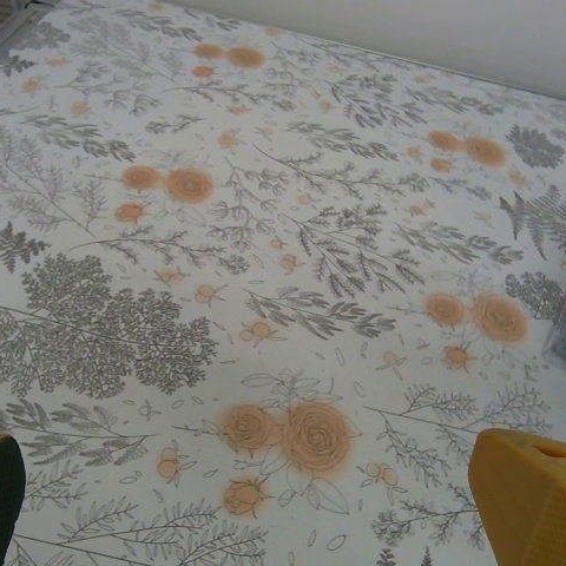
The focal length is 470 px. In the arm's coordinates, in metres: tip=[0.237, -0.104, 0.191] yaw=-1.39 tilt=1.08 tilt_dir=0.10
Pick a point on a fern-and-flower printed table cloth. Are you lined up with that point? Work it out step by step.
Fern-and-flower printed table cloth: at (244, 268)
Where the gripper would land if it went straight down: (199, 556)
Offset right in the picture ≈ 0.026 m
Offset up in the picture ≈ 0.186 m
Picture right, in the arm's axes = (cos(yaw), sin(yaw)) = (cos(-1.39), sin(-1.39)) = (0.180, -0.984)
Picture up, in the arm's axes = (-sin(yaw), cos(yaw)) = (0.984, 0.180)
Move = offset right · picture right + offset up · picture up = 0.026 · (0.180, -0.984) + 0.186 · (0.984, 0.180) = (0.188, 0.008) m
Goal = tip + move = (0.237, -0.104) + (0.188, 0.008) = (0.425, -0.096) m
Length of the move = √(0.188² + 0.008²) = 0.188 m
Lined up (within 0.02 m)? 0.188 ≥ 0.02, so no
